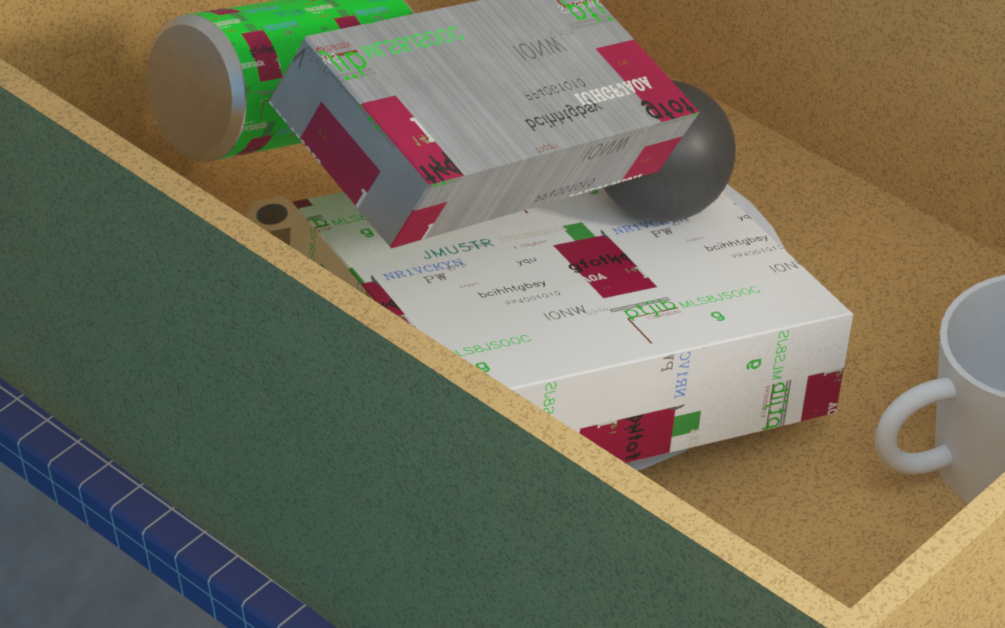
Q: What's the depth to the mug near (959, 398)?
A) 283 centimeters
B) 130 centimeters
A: B
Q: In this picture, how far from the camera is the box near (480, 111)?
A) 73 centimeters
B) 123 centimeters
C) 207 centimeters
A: B
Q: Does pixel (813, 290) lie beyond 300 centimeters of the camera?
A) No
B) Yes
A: A
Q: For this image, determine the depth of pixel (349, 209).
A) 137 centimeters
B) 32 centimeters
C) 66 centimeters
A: A
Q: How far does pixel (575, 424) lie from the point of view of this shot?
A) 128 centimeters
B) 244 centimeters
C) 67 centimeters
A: A
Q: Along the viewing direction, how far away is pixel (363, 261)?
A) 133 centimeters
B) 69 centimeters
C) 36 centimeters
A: A
